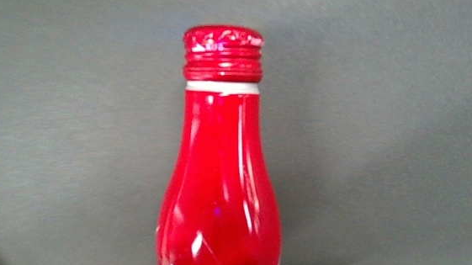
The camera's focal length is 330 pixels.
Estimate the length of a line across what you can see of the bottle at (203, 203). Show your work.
Real size ≈ 4.2 cm
Edges: (162, 203), (276, 203)
Size in the image = 276 - 162 = 114 px
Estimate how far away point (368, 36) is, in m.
0.141
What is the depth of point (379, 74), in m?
0.145
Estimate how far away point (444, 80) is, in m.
0.144
